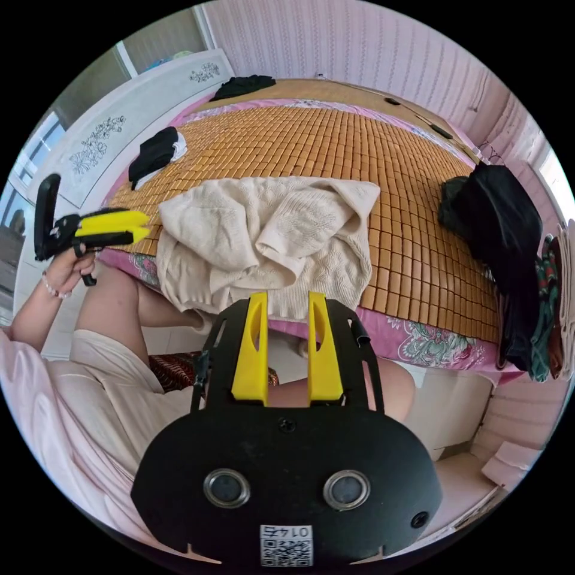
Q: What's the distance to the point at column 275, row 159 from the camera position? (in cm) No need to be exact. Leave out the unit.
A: 35
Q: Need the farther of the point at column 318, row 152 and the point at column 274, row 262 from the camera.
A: point at column 318, row 152
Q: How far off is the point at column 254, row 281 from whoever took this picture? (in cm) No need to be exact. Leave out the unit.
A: 27
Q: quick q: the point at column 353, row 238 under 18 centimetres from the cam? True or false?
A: False
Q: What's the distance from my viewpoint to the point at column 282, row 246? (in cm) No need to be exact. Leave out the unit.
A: 26
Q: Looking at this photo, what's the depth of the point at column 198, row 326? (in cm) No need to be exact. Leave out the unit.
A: 72
